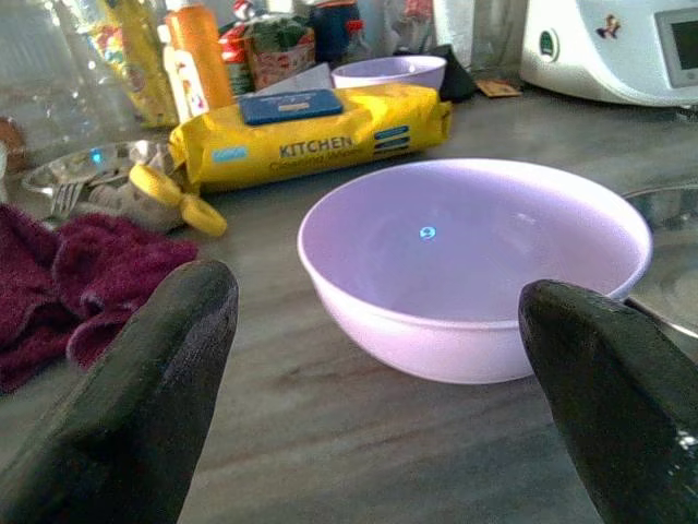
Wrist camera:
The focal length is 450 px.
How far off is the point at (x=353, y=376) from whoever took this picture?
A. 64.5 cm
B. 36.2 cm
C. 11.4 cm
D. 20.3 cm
D. 20.3 cm
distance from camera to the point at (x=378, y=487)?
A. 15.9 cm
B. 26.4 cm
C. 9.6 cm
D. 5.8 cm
A. 15.9 cm
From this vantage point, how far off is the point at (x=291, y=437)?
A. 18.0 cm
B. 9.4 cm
A. 18.0 cm
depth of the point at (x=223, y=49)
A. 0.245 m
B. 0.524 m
B. 0.524 m
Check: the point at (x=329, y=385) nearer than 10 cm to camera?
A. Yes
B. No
B. No
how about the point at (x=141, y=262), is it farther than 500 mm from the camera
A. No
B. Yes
A. No
